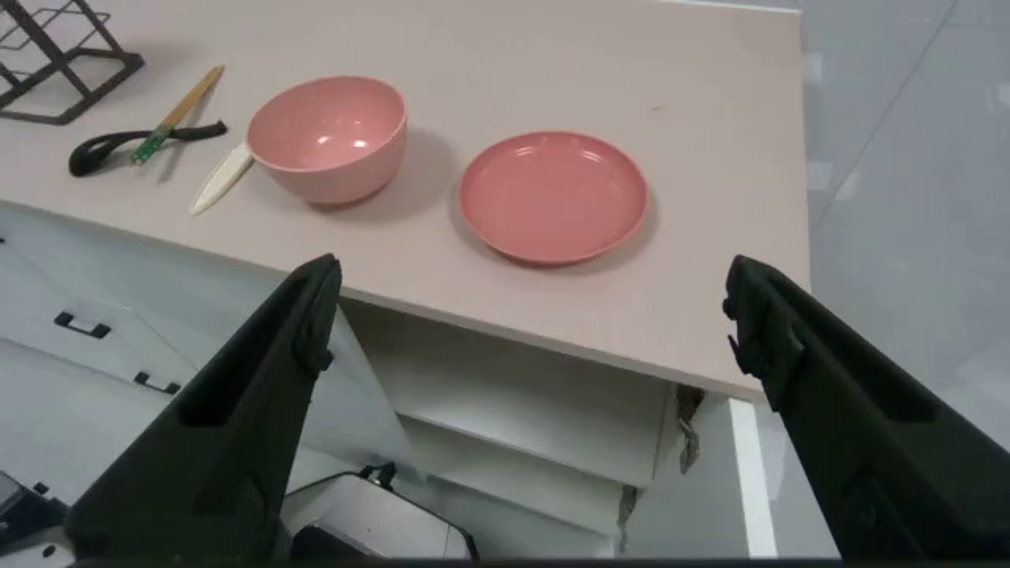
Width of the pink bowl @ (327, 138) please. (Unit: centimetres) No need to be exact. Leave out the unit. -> 14
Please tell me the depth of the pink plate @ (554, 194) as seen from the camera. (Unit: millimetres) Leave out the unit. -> 484
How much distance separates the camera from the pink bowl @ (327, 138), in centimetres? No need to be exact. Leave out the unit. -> 52
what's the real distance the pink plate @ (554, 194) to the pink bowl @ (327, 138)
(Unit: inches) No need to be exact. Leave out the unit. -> 9
